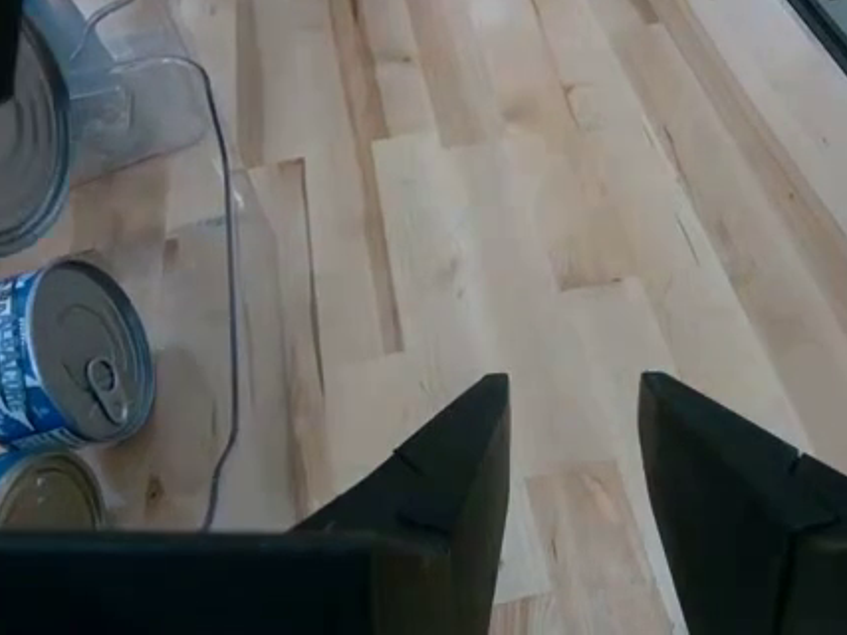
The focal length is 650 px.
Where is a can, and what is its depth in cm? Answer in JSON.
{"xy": [48, 346], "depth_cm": 26.0}
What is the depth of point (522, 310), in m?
0.346
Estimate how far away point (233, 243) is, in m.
0.380
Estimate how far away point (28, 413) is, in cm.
25.3
